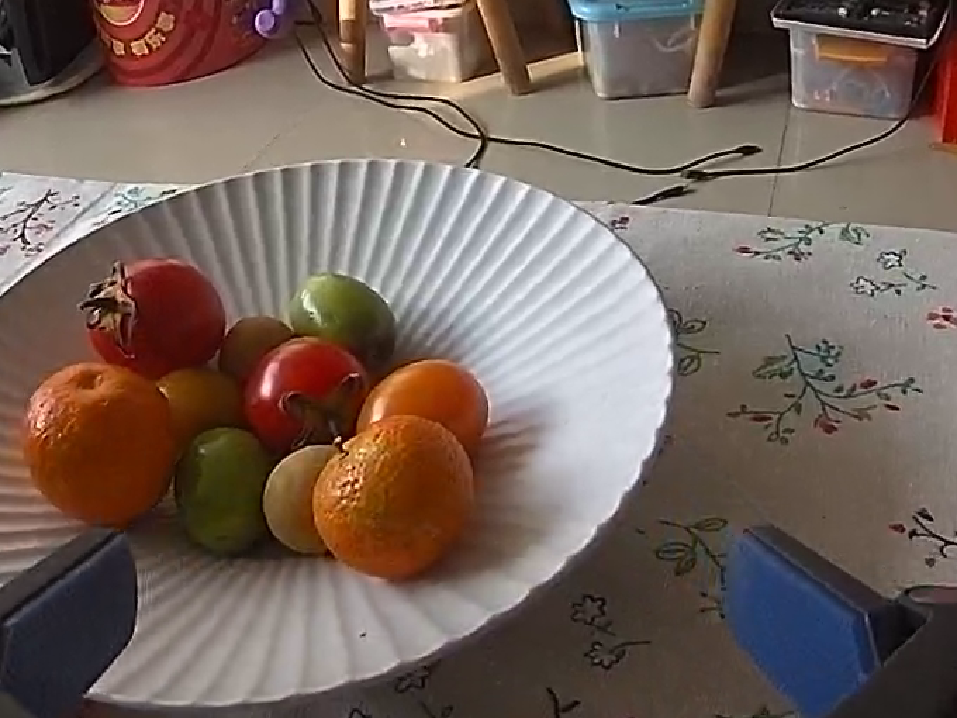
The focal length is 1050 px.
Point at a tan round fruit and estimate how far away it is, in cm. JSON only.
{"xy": [294, 475], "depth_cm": 25.1}
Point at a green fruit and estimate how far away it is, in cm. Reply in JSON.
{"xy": [224, 469], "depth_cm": 26.0}
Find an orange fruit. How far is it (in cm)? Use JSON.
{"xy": [396, 487], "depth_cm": 21.9}
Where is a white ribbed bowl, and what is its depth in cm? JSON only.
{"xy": [497, 278], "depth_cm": 31.2}
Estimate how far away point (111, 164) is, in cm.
125.8
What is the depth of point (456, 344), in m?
0.307
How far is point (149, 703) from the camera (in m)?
0.189
